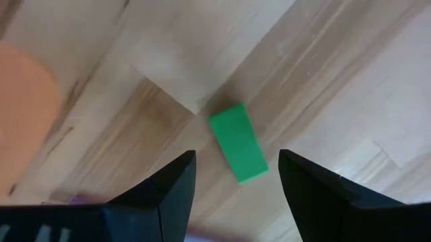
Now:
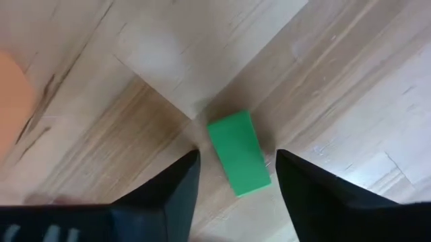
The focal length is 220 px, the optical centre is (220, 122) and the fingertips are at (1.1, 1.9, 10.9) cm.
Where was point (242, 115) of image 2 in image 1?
[239, 109]
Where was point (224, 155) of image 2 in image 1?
[225, 145]
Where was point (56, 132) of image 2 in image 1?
[78, 131]
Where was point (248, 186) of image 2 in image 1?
[248, 173]
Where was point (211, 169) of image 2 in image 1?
[213, 158]
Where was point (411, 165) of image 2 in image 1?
[397, 149]
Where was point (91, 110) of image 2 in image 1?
[108, 110]
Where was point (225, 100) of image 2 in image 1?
[223, 96]
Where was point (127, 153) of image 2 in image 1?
[140, 147]
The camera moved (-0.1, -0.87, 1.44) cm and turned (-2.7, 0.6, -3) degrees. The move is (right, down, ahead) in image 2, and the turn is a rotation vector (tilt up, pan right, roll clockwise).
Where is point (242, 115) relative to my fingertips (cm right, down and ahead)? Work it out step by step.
Same point in image 1: (239, 109)
Lens distortion: small
With the camera's turn undone = (239, 109) rotated by (2.7, -0.6, 3) degrees = (238, 100)
Parallax in y = 100 - 115 = -15 px
Pixels from centre = 100 - 122 = -22 px
Depth = (focal length * move down - pixels from centre * move ahead) / parallax = (220 * (-0.87) - (-22) * 1.44) / (-15) = (-191.4 - (-31.68)) / (-15) = -159.72 / (-15) = 10.6 cm
Right of the camera = (x - centre x) * depth / focal length = (242 - 220) * 10.6 / 220 = 1.1 cm
Down from the camera = (y - centre y) * depth / focal length = (115 - 122) * 10.6 / 220 = -0.3 cm
From the fingertips = (right, down, depth) - fingertips = (1.1, -0.3, 10.6) - (1.1, 1.9, 10.9) = (0.0, -2.2, -0.3) cm
Between the fingers? no
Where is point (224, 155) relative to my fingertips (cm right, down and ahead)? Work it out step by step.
Same point in image 1: (225, 145)
Lens distortion: small
With the camera's turn undone = (225, 145) rotated by (2.7, -0.6, 3) degrees = (222, 135)
Parallax in y = 135 - 155 = -20 px
Pixels from centre = 135 - 122 = 13 px
Depth = (focal length * move down - pixels from centre * move ahead) / parallax = (220 * (-0.87) - 13 * 1.44) / (-20) = (-191.4 - 18.72) / (-20) = -210.12 / (-20) = 10.5 cm
Right of the camera = (x - centre x) * depth / focal length = (224 - 220) * 10.5 / 220 = 0.2 cm
Down from the camera = (y - centre y) * depth / focal length = (155 - 122) * 10.5 / 220 = 1.6 cm
From the fingertips = (right, down, depth) - fingertips = (0.2, 1.6, 10.5) - (1.1, 1.9, 10.9) = (-0.9, -0.3, -0.4) cm
Between the fingers? yes
